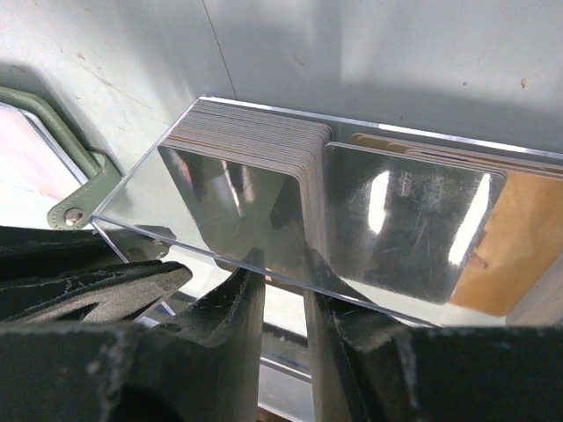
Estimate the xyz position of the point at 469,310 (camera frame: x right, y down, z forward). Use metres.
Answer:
(0.083, 0.044, 0.164)

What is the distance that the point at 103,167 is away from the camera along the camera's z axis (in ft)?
0.695

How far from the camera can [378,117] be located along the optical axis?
121mm

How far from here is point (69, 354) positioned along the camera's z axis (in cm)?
3.3

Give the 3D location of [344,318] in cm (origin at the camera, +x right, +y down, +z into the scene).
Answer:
(1.3, 2.3, 8.0)

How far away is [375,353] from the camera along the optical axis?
0.137ft

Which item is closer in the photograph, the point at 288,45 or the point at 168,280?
the point at 288,45

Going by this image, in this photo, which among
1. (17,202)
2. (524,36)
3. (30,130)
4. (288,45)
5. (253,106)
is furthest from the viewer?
(17,202)

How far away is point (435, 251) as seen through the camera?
13.7 cm

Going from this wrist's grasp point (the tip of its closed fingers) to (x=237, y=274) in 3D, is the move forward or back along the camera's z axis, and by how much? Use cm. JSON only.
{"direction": "back", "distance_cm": 3.5}

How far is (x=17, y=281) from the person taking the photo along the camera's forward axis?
111 millimetres

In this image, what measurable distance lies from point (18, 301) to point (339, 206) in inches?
4.05

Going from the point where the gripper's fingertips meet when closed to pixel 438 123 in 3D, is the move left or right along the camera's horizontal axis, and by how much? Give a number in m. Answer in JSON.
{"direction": "right", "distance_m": 0.047}

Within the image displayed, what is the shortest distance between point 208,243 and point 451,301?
0.114 metres

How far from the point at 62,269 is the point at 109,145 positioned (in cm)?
9.5

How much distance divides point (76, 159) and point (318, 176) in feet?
0.514

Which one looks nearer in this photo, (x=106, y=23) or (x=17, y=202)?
(x=106, y=23)

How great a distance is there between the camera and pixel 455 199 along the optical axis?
0.384 ft

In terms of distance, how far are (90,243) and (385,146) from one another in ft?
0.346

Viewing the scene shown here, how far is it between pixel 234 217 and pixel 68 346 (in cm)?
8.4

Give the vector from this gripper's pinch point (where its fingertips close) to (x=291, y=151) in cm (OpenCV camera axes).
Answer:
(0.2, -3.7, -3.0)

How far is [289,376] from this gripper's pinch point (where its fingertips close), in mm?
351

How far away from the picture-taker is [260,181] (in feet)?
0.388

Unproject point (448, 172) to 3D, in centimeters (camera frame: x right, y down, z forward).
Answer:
(5.0, -1.1, 11.2)

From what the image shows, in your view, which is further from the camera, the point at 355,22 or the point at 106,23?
the point at 106,23

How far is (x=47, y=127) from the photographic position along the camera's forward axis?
19.7 centimetres

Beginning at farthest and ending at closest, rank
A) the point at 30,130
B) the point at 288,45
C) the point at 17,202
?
the point at 17,202 → the point at 30,130 → the point at 288,45
